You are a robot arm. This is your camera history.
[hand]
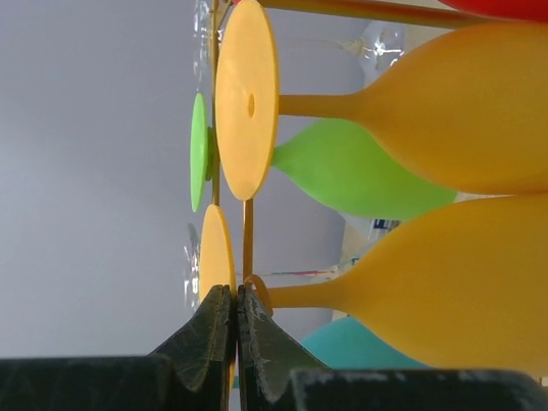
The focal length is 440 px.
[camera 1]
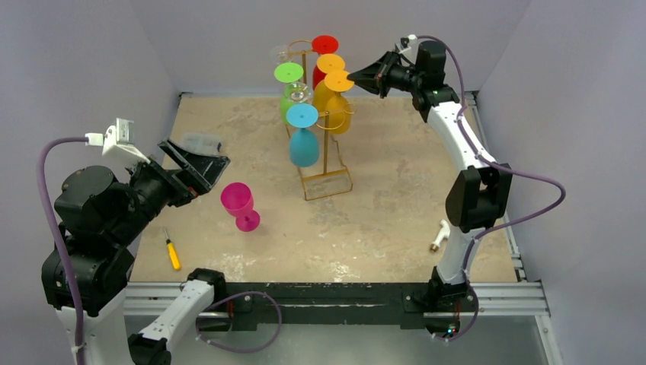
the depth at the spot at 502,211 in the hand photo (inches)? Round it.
Around 8 in

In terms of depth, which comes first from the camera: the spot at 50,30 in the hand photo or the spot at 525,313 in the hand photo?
The spot at 525,313 in the hand photo

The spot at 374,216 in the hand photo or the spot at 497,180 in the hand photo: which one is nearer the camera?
The spot at 497,180 in the hand photo

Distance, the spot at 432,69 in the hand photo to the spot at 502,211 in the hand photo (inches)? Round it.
Around 3 in

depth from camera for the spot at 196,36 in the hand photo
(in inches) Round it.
Around 28 in

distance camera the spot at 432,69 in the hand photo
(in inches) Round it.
Around 8 in

